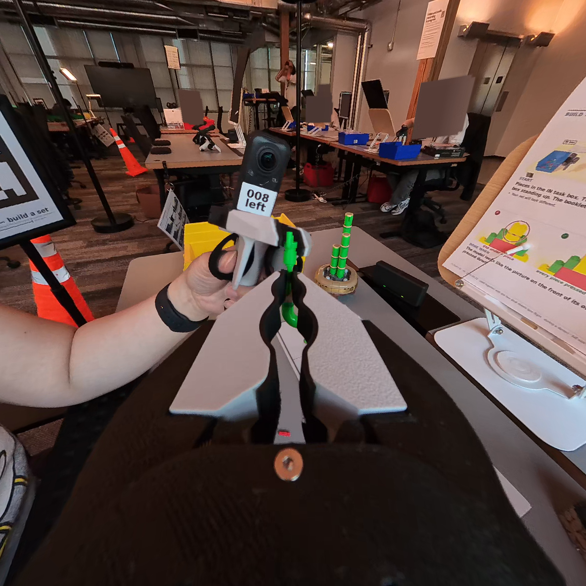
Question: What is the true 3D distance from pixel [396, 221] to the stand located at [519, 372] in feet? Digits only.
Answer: 8.9

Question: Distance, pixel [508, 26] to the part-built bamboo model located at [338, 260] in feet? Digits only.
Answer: 23.9

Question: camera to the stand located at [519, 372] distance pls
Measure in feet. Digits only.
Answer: 1.3

